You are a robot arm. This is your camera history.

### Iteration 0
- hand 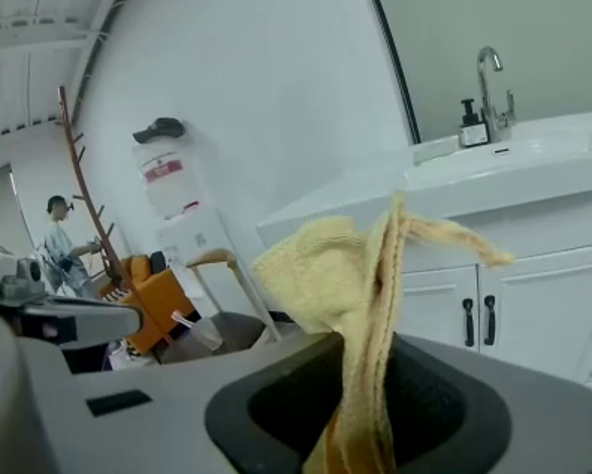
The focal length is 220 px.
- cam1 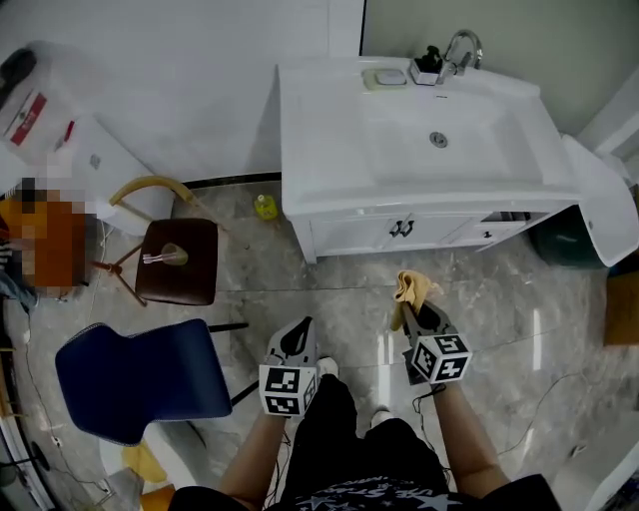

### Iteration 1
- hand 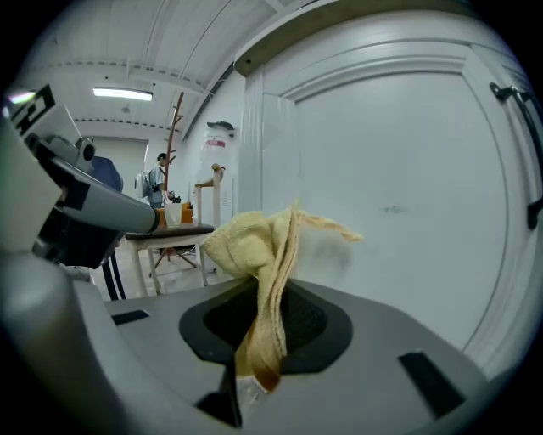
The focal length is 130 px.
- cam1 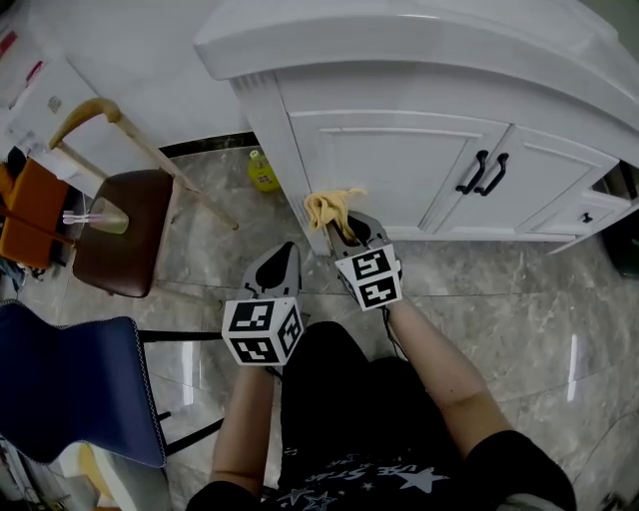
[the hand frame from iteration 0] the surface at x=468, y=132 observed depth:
45.8 centimetres
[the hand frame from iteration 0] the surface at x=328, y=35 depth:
62.6 centimetres

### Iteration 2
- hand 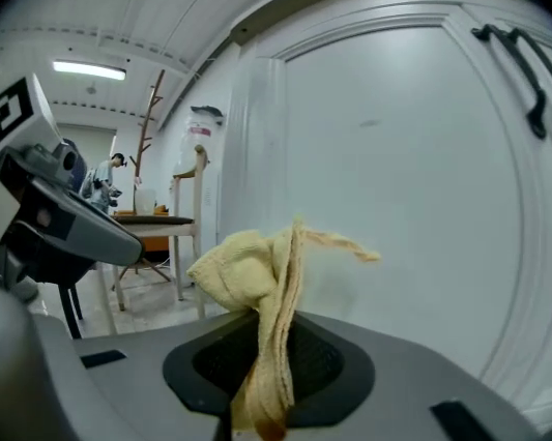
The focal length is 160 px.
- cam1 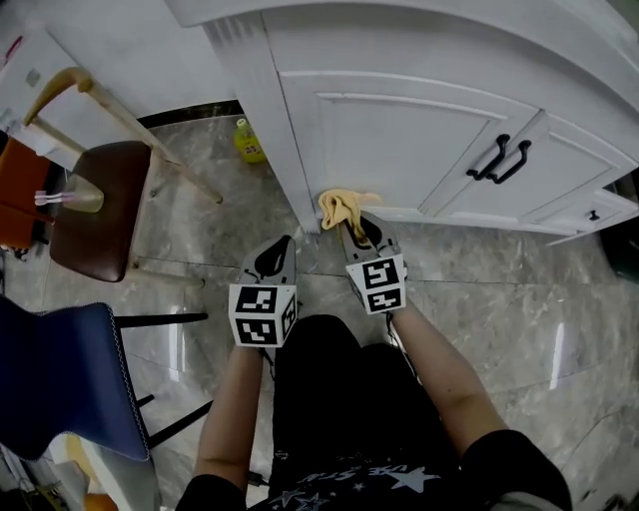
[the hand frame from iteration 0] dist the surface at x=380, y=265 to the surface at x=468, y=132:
63.8 centimetres
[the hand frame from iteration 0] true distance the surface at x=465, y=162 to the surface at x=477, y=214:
29.9 centimetres
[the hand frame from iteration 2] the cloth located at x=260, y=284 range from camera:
9.4 centimetres
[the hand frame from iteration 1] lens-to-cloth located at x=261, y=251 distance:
9.6 centimetres
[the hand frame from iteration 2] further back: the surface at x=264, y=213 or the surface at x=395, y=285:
The surface at x=264, y=213
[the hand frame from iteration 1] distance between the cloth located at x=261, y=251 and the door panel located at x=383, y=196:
10.2 centimetres
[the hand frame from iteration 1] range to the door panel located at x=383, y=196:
7.8 centimetres
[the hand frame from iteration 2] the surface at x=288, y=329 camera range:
8.0 centimetres
